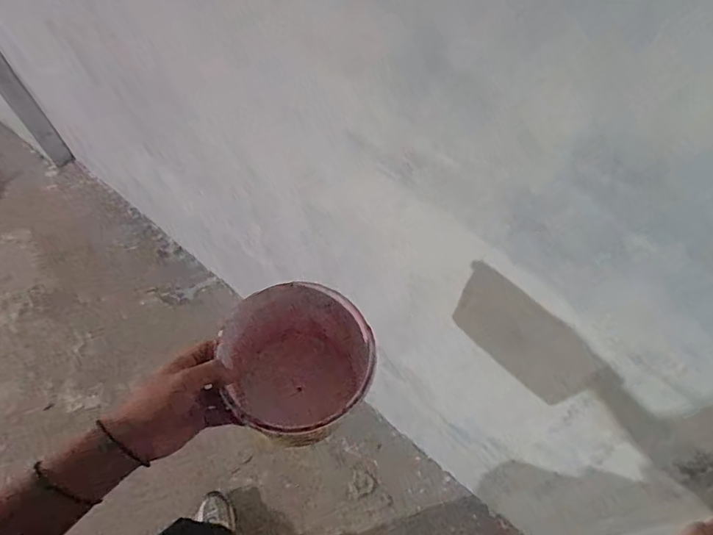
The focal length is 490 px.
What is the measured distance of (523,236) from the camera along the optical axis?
530 millimetres

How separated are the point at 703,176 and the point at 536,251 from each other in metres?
0.186

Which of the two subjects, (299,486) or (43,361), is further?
(43,361)

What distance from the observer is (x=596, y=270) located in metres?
0.482

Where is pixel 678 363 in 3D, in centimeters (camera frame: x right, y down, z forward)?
(32.5, 9.7, 49.0)

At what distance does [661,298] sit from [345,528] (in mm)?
1237

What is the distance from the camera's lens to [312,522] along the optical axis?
1431mm

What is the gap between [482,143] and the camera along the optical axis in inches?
20.15

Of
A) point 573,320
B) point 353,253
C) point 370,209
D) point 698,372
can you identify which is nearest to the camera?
point 698,372

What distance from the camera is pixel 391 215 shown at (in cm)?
72.3

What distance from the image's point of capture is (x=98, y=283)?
215.7cm

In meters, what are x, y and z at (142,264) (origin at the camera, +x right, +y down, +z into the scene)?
(-0.937, -0.011, 2.132)

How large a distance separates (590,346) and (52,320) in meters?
2.167

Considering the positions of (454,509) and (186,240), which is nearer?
(454,509)

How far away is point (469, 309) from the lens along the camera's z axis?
0.748 meters

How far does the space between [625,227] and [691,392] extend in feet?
0.698

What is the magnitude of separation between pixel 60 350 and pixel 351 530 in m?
1.397

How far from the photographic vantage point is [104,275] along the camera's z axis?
2.182 meters

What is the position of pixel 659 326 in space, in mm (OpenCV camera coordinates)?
(300, 58, 480)

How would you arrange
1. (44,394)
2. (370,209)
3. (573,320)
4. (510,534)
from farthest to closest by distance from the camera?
(44,394) → (510,534) → (370,209) → (573,320)

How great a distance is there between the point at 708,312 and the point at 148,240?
2165 millimetres

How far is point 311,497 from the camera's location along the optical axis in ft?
4.827

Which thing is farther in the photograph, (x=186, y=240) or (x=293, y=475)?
(x=186, y=240)
